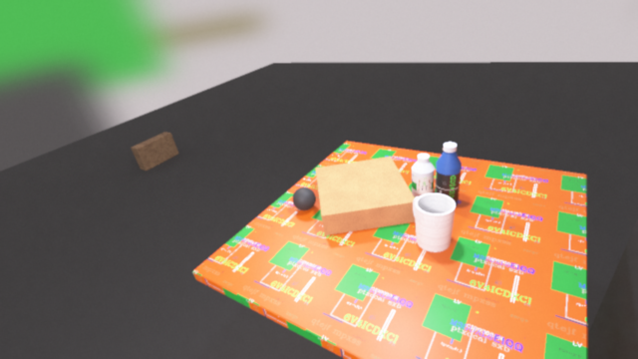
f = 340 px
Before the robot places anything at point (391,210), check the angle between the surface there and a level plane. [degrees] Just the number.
89
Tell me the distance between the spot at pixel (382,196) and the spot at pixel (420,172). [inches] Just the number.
5.1
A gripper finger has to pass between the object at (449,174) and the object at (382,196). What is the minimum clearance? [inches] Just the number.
2.8
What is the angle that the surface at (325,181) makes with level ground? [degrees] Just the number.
0
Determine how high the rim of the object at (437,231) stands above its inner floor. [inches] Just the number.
3.9
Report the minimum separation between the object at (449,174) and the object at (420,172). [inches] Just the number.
0.5
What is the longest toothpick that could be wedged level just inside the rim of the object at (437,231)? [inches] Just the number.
2.9
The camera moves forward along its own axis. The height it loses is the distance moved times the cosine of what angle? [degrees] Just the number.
60
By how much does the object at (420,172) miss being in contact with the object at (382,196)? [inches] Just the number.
1.1
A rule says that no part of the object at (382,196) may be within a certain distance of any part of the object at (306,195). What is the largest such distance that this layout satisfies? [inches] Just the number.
0.4
